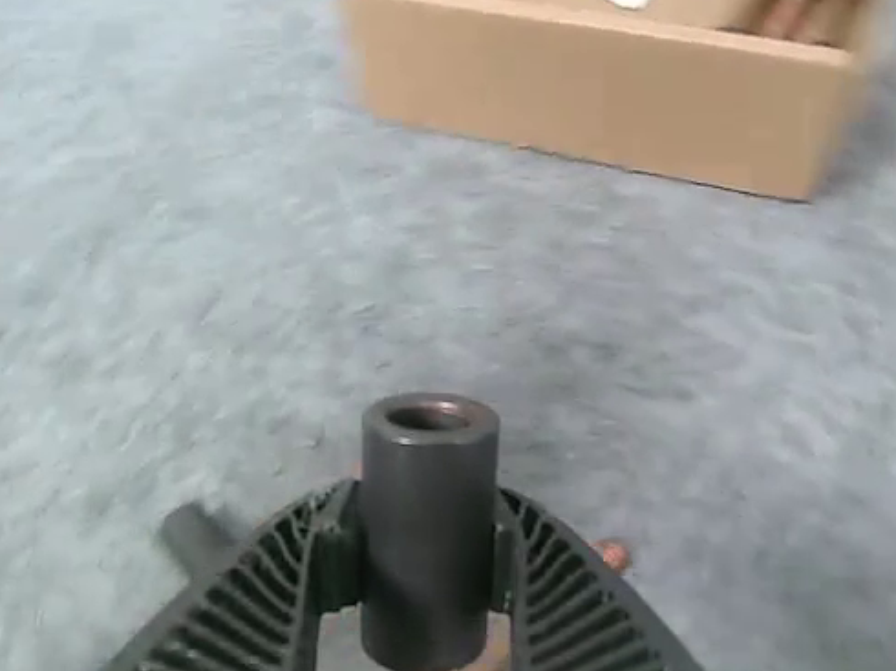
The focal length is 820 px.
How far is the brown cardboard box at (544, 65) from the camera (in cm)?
30.7
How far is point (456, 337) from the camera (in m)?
0.306
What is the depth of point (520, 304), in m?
0.309
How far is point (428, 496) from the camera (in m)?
0.118
